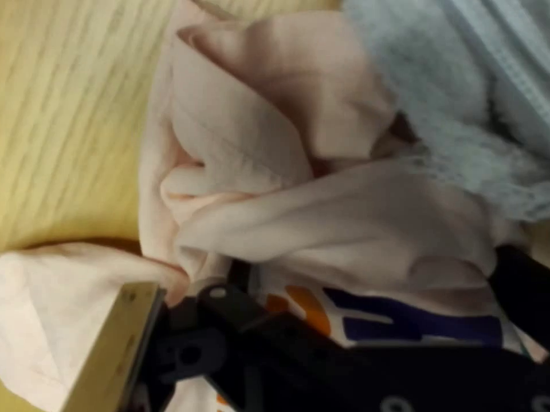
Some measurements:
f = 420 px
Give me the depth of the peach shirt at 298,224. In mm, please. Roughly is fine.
About 131 mm
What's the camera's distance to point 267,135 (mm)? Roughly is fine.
About 132 mm
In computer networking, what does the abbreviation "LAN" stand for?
Local area network
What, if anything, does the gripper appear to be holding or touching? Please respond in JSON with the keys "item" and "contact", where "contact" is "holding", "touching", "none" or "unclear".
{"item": "crumpled fabric", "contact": "unclear"}
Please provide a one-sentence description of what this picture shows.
A dark gripper is positioned over crumpled, pale peach fabric on a light wooden surface, with a fuzzy grey textile in the upper right corner.
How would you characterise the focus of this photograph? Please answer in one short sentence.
The image is somewhat soft and blurry.
